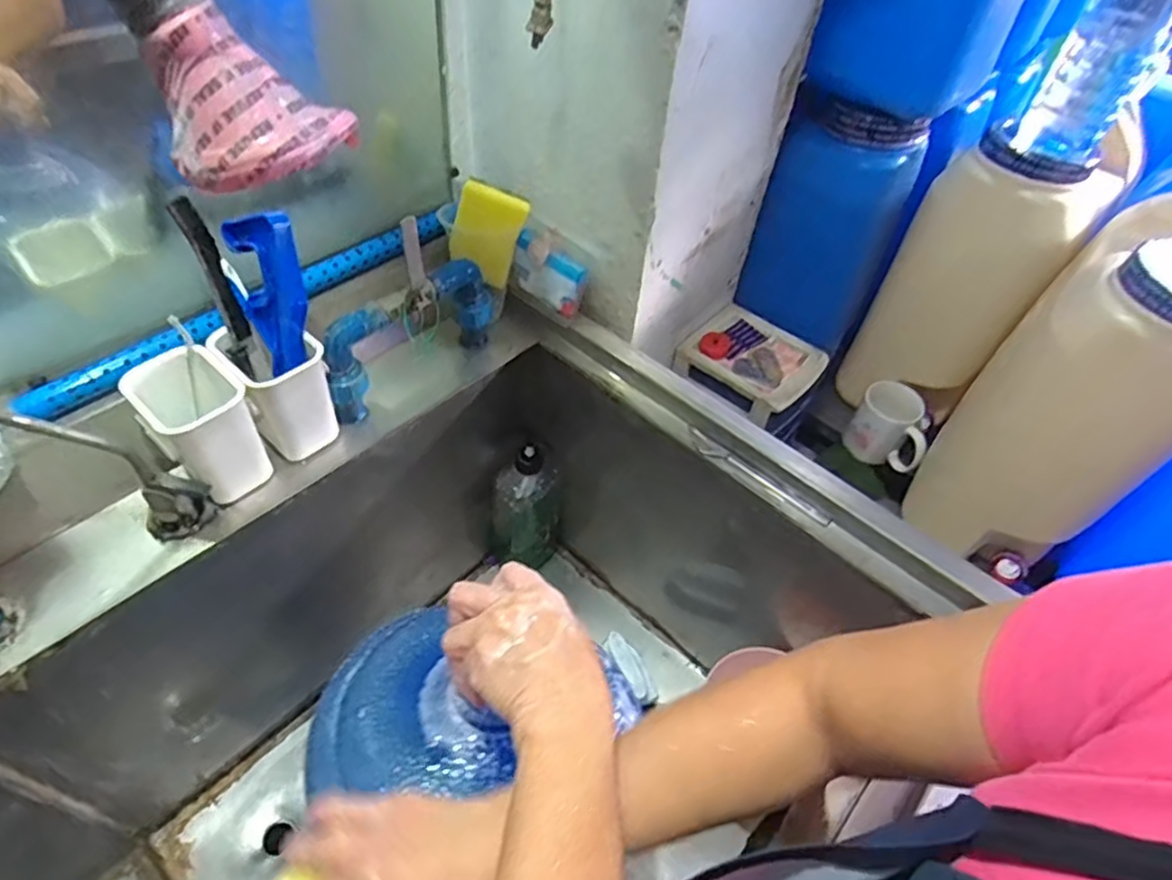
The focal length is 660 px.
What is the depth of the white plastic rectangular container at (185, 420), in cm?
57.1
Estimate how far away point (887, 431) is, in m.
0.92
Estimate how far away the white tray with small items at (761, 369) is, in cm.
89.2
